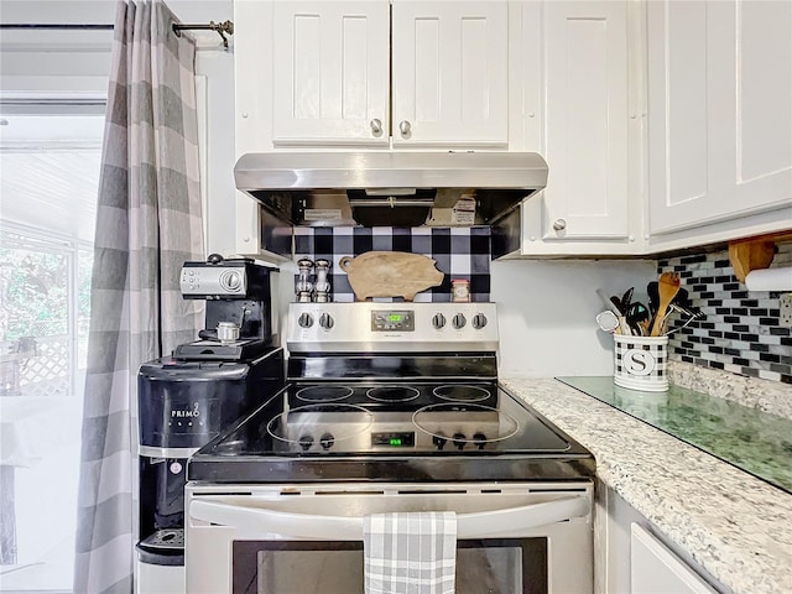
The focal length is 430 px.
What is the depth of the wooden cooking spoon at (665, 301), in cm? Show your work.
Opposite edges: (670, 272), (661, 334)
Actual size across the view ≈ 19.8 cm
Size in pixels = √((670 - 661)² + (334 - 272)²) = 63 px
Distance from the camera = focal length · actual size / size in pixels = 430 · 19.8 / 63 = 135.1 cm
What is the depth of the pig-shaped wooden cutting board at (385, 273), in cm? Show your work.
Opposite edges: (346, 275), (444, 275)
Actual size across the view ≈ 34.0 cm
Size in pixels = 444 - 346 = 98 px
Distance from the camera = focal length · actual size / size in pixels = 430 · 34.0 / 98 = 149.2 cm
